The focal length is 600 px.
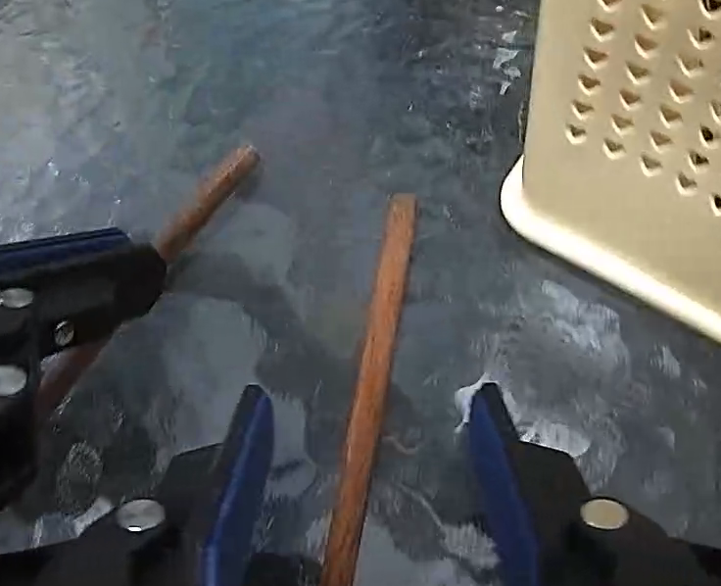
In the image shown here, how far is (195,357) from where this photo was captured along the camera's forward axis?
14.0 centimetres

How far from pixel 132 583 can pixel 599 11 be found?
10.8cm

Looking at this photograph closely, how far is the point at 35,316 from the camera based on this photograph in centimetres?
10.4

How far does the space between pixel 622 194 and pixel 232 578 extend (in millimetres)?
100

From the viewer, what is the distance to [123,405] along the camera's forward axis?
134 mm

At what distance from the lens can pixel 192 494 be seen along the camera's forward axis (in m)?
0.086

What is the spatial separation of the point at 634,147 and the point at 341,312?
0.076 meters

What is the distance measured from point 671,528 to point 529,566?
0.193ft

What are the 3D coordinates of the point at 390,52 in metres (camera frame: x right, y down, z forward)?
(0.010, -0.082, 0.195)

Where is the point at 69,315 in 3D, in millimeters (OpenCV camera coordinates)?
(-59, 5, 112)

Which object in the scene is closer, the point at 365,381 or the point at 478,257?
the point at 365,381

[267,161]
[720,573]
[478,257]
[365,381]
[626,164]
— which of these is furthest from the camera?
[267,161]

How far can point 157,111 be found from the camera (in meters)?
0.187

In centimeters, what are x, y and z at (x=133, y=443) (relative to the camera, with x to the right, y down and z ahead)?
(-5.2, 3.5, 12.9)

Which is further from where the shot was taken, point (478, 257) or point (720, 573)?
point (478, 257)

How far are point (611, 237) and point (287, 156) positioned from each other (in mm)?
94

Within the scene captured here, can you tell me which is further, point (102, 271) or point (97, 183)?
point (97, 183)

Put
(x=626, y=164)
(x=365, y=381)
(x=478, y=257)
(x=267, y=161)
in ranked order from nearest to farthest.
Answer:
(x=626, y=164) → (x=365, y=381) → (x=478, y=257) → (x=267, y=161)

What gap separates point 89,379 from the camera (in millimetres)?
138

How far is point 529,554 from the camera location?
0.076m

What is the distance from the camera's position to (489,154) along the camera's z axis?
16.7 cm

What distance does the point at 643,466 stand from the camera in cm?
11.9

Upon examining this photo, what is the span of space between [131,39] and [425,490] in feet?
0.644
